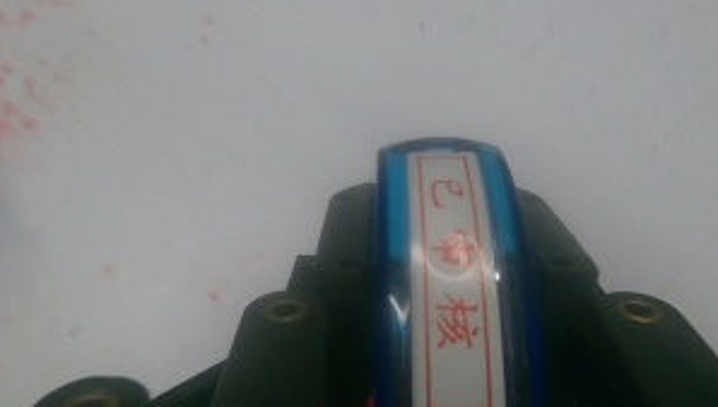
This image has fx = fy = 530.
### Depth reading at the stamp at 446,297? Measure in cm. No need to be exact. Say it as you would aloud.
eight centimetres

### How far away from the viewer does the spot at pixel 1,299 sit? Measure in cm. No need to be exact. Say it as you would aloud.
seventeen centimetres

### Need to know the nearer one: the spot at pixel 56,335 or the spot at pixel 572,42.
the spot at pixel 56,335

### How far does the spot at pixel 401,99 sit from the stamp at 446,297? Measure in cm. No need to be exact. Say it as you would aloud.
thirteen centimetres

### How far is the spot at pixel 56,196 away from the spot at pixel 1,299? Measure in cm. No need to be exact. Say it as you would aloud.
four centimetres

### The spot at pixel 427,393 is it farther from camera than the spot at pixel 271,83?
nope

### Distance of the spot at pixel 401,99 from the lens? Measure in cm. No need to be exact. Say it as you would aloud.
nineteen centimetres

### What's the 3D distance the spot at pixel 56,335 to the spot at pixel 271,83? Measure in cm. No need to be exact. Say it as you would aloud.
eleven centimetres

